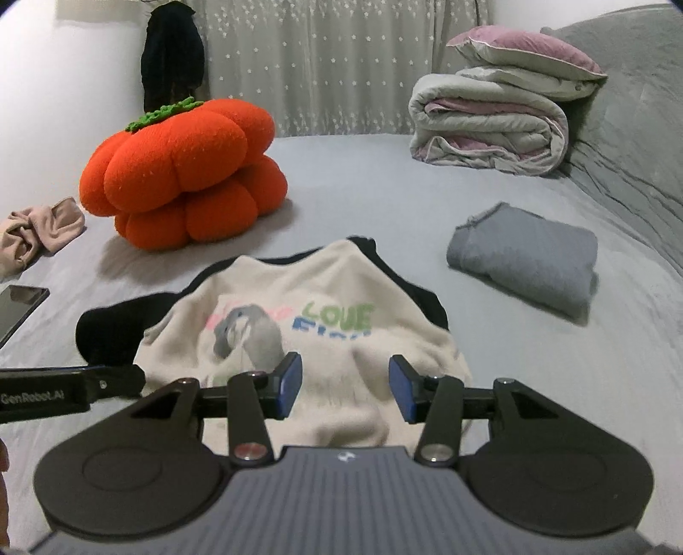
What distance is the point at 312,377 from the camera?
0.203m

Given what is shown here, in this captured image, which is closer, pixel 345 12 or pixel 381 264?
pixel 381 264

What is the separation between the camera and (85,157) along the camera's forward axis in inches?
55.82

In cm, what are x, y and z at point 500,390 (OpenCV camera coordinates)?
(4.4, 3.1, 7.9)

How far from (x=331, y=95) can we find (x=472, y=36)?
4.588 feet

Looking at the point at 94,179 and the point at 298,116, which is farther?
the point at 298,116

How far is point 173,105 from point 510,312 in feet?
1.872

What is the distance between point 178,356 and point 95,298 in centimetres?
26.8

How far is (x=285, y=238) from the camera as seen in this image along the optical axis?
487 mm

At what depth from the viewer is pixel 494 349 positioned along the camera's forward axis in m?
0.280

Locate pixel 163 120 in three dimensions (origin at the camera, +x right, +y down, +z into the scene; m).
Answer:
(-0.284, -0.255, 0.393)

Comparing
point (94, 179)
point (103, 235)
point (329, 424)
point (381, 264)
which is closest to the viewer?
point (329, 424)

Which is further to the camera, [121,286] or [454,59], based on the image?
[454,59]

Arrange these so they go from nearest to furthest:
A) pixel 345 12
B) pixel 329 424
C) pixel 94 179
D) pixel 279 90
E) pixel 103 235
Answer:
pixel 329 424 → pixel 94 179 → pixel 103 235 → pixel 345 12 → pixel 279 90

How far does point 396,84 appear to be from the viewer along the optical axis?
6.206ft

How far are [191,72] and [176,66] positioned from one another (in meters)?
0.128

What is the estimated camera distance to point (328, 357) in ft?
0.689

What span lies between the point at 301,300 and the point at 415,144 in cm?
75.8

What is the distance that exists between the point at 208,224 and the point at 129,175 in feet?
0.510

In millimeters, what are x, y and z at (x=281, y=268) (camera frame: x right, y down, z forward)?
(-70, -17, 352)

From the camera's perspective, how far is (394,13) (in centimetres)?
156.5

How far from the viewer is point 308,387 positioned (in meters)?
0.202

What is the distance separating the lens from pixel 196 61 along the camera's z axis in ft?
5.588
